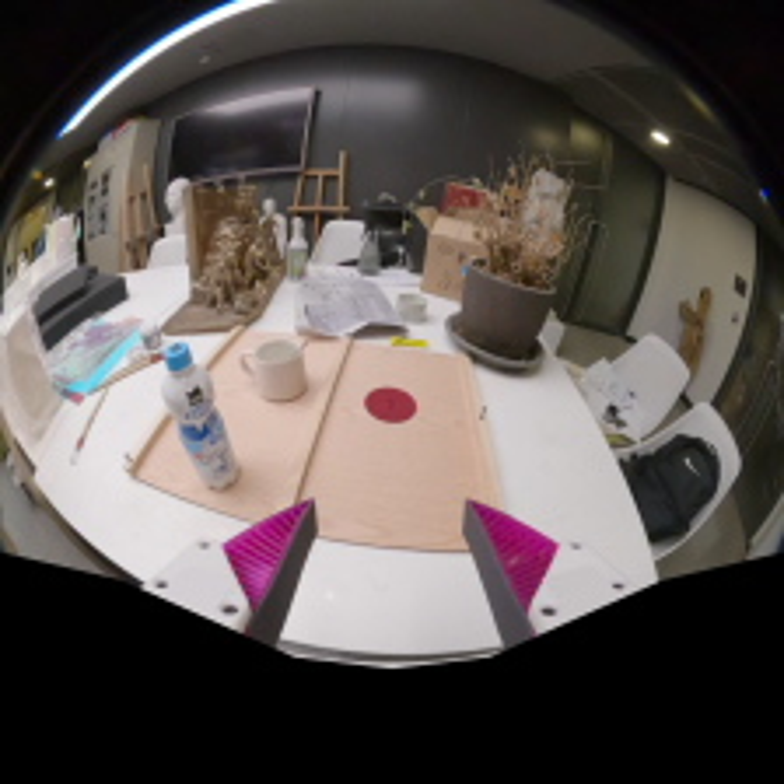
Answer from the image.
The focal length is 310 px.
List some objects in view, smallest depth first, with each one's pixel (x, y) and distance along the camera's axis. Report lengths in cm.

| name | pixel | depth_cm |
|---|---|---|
| plastic bottle | [187, 393] | 26.0 |
| wooden board | [369, 481] | 41.1 |
| white mug | [278, 369] | 46.8 |
| red round coaster | [386, 404] | 54.2 |
| brown sculpture | [236, 264] | 68.9 |
| newspaper | [327, 306] | 82.7 |
| plastic bottle | [299, 246] | 89.2 |
| cardboard box | [449, 250] | 90.3 |
| newspaper | [607, 393] | 113.4 |
| white chair | [166, 253] | 149.6 |
| white chair | [341, 239] | 177.1 |

